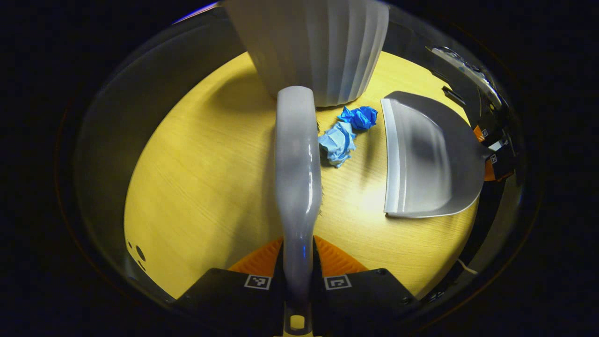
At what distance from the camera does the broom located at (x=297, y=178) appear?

9.5 centimetres

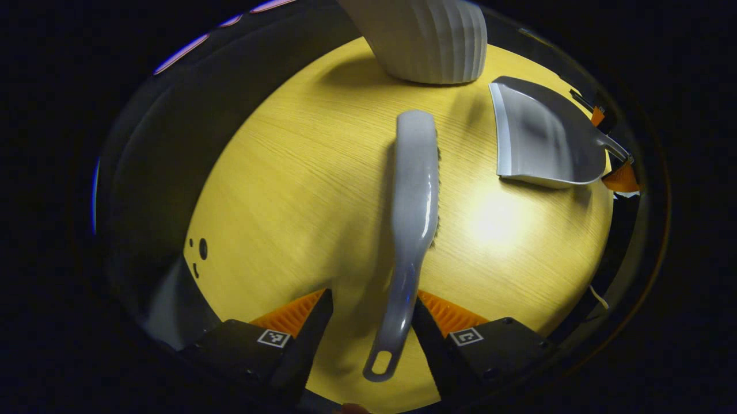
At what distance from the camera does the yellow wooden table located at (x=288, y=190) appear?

20.9 centimetres

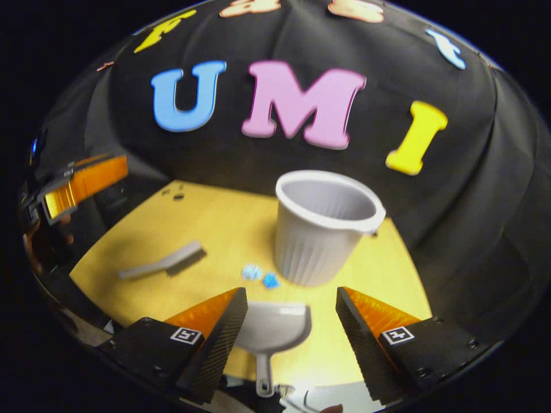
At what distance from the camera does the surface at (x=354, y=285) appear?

43.8 centimetres

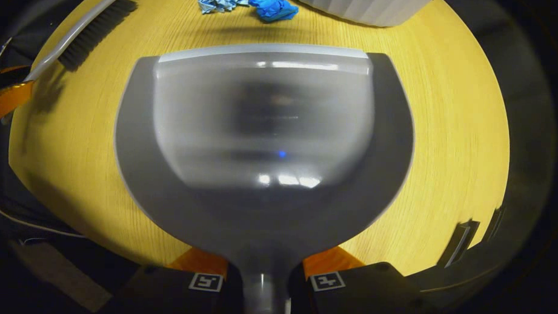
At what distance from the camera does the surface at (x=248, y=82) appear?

14.7 centimetres

